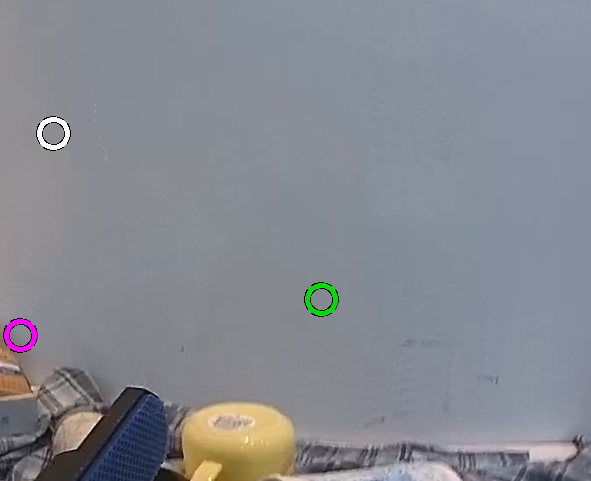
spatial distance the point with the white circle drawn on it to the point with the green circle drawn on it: 378 mm
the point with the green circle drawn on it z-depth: 530 mm
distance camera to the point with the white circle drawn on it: 599 mm
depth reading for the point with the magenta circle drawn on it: 578 mm
